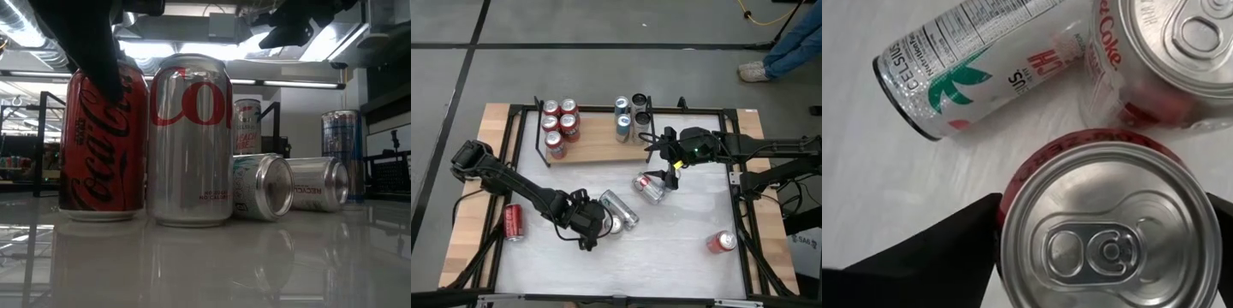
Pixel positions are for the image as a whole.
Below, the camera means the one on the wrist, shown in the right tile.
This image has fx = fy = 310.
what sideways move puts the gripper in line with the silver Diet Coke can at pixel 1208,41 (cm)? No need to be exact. Around 3 centimeters right.
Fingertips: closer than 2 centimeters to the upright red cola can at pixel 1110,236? no
